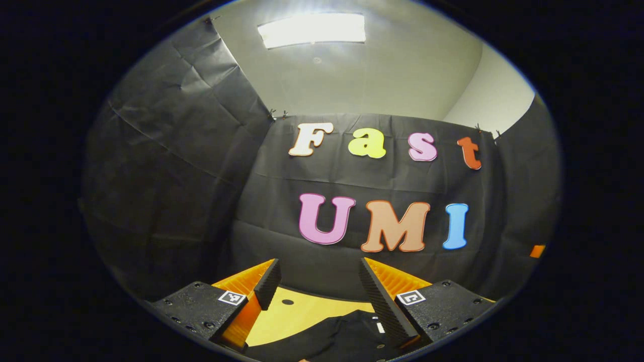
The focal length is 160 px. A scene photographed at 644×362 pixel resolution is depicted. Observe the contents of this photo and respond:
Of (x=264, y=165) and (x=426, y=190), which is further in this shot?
(x=264, y=165)

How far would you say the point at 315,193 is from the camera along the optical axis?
2.856ft

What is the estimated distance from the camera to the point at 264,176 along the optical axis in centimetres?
101.4

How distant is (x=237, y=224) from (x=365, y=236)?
2.528 feet

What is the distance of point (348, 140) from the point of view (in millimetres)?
979

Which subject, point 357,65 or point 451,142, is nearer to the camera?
point 451,142

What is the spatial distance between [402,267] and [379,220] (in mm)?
299

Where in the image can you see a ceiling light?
[312, 28]

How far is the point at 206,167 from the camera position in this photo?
2.168 feet

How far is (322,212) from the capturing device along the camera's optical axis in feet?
2.673

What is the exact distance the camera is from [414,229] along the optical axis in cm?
64.7

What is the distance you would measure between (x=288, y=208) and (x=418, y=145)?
89.0cm

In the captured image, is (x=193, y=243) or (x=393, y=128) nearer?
(x=193, y=243)

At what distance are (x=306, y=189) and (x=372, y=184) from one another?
0.368 metres

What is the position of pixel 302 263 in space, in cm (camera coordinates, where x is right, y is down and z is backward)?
(-9.6, 46.3, -70.6)

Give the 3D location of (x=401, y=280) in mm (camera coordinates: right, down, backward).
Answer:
(55, 77, -80)

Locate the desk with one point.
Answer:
(302, 314)

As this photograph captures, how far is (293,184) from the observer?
0.931 metres

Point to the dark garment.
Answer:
(342, 332)

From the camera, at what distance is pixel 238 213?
0.924m
